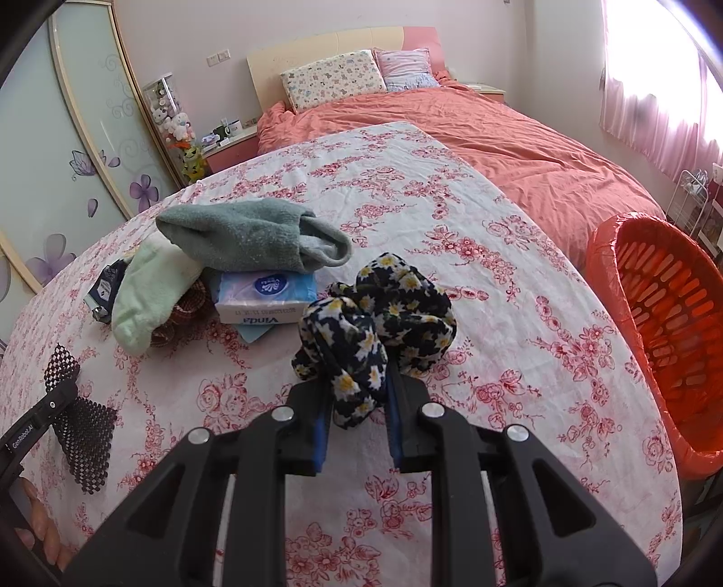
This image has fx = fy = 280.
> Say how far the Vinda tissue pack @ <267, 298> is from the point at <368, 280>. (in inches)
2.1 inches.
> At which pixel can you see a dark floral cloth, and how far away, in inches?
<380, 312>, 4.4 inches
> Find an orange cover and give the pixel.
<520, 140>
